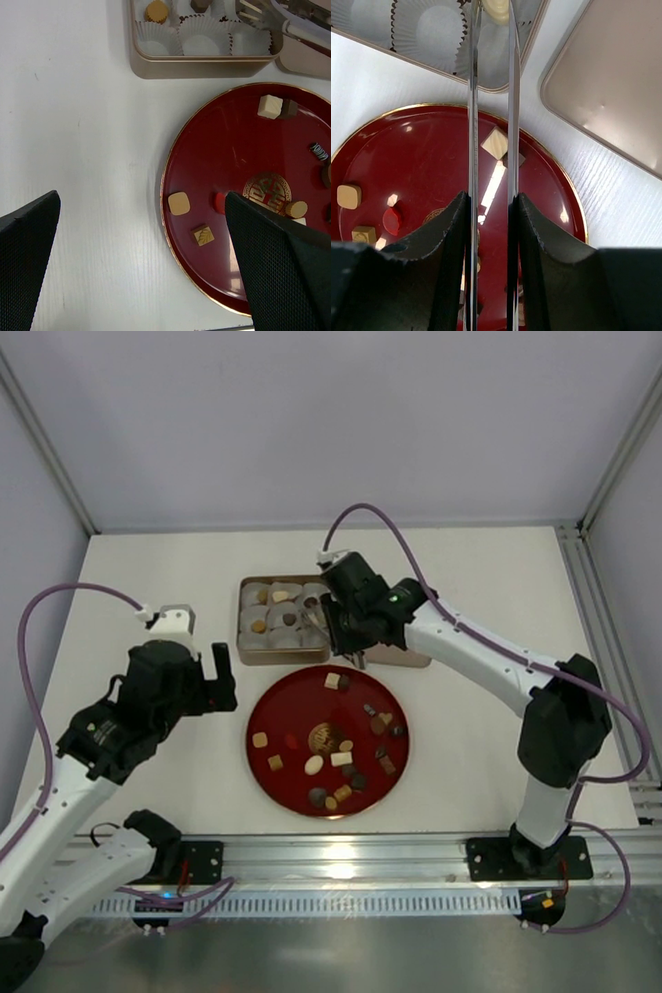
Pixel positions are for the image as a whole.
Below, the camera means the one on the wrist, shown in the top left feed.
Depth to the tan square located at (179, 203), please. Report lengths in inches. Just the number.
13.4

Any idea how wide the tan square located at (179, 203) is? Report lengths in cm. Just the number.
2.5

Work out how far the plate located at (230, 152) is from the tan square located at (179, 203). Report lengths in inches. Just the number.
3.9

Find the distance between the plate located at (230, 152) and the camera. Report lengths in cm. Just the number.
36.2

